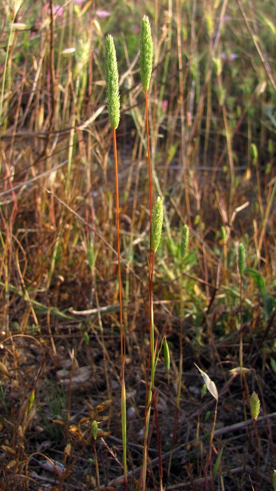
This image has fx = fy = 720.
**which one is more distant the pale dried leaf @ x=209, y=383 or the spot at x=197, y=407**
the spot at x=197, y=407

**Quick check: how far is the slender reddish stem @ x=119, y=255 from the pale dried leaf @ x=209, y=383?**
0.090 m

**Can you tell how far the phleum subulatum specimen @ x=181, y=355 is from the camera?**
0.411 m

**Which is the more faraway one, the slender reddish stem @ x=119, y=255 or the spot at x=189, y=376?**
the spot at x=189, y=376

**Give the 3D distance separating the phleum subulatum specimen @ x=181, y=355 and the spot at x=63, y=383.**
0.117 m

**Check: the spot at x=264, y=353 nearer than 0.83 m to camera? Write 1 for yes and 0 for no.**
1

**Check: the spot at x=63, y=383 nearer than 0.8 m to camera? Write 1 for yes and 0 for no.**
1

